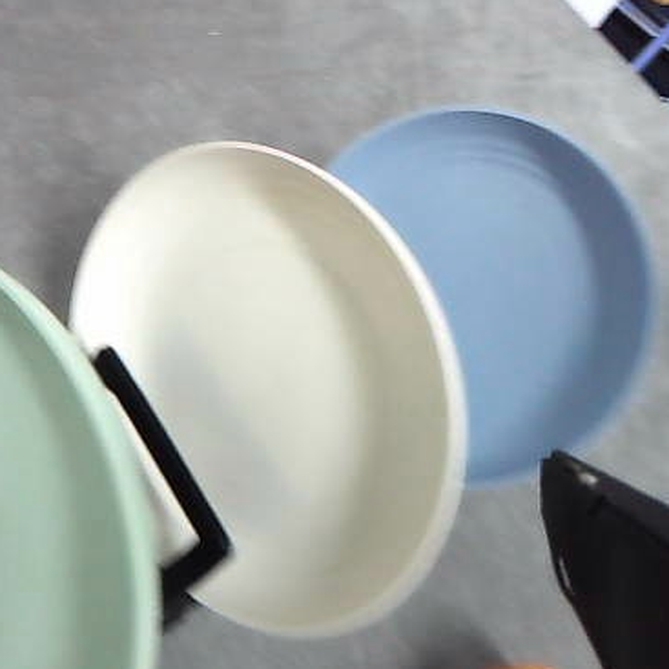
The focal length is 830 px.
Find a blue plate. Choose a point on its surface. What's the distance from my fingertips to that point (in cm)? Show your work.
Where the fingertips would meet: at (265, 484), depth ≈ 13.3 cm
Blue plate: at (525, 237), depth ≈ 43.7 cm
Ahead = object depth - fingertip depth = 43.7 - 13.3 = 30.4 cm
Right of the fingertips ≈ 13.7 cm
Down from the fingertips ≈ -6.9 cm
Total distance = sqrt(ahead^2 + right^2 + down^2) = sqrt(30.4^2 + 13.7^2 + (-6.9)^2) = 34.1 cm
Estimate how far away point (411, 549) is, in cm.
30.5
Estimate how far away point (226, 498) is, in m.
0.375
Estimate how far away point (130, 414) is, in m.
0.362
